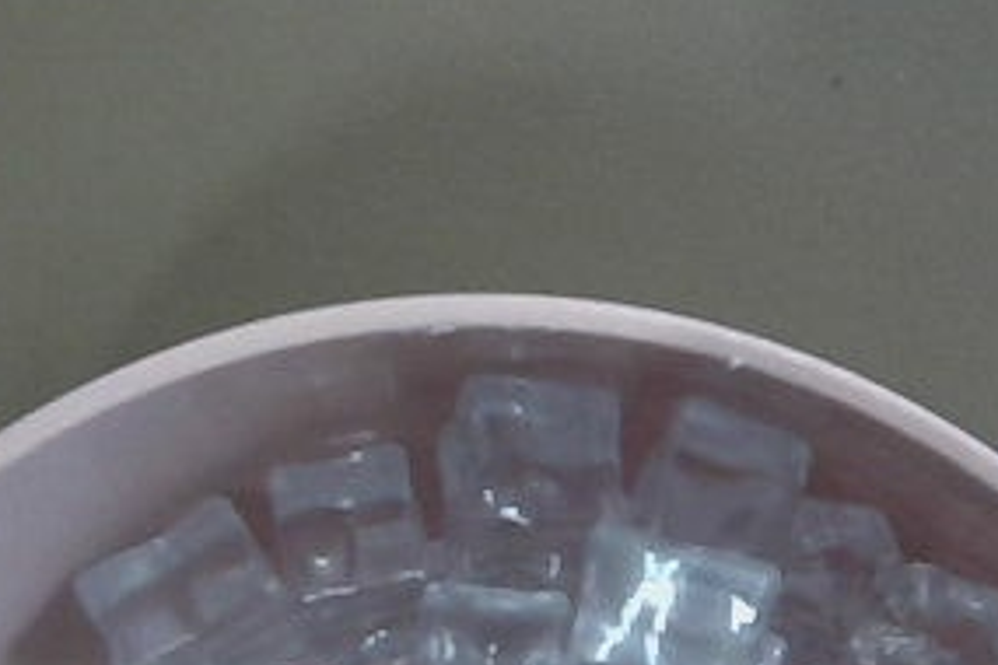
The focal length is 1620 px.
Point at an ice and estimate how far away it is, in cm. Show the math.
Pixel: (723, 477)
Edge pixels: (650, 457), (796, 505)
Size in the image = sqrt((796 - 650)**2 + (505 - 457)**2) = 154 px
Physical size ~ 2.1 cm
Depth = focal length * physical size / size in the image = 1620 * 2.1 / 154 = 22.1 cm
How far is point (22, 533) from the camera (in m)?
0.201
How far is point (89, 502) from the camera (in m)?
0.209
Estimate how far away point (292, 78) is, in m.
0.275
